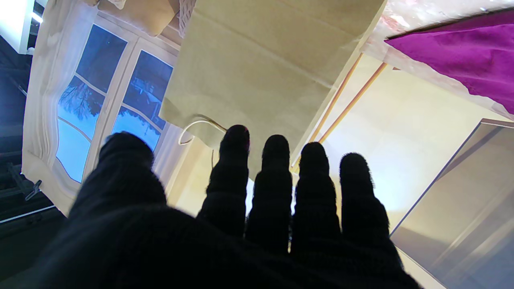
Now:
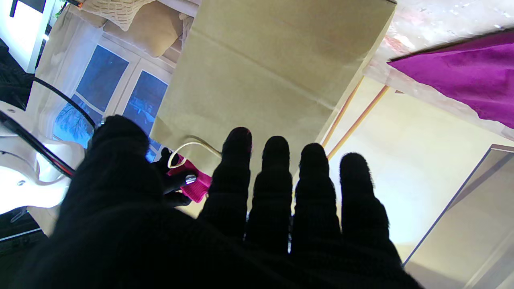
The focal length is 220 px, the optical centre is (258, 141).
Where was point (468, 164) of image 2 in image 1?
[459, 137]
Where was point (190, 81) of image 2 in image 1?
[195, 63]
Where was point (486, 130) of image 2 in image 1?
[478, 105]
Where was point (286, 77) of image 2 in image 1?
[287, 58]
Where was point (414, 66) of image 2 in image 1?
[409, 45]
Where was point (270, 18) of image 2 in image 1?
[271, 0]
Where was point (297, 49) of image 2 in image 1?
[297, 31]
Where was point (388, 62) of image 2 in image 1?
[386, 40]
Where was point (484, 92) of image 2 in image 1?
[472, 69]
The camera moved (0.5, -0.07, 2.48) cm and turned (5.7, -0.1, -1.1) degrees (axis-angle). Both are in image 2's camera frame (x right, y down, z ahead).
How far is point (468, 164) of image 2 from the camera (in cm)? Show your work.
Match in image 1: (459, 137)
Lens distortion: small
With the camera's turn undone = (459, 137) rotated by (-5.7, 0.1, 1.1) degrees = (460, 163)
Parallax in x = 460 - 468 = -8 px, too small to triangulate
Depth by eye ~ 50.9 cm
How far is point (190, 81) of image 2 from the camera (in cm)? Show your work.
Match in image 1: (195, 63)
Lens distortion: small
With the camera's turn undone = (195, 63) rotated by (-5.7, 0.1, 1.1) degrees = (199, 86)
Parallax in x = 199 - 190 = 9 px, too small to triangulate
Depth by eye ~ 28.5 cm
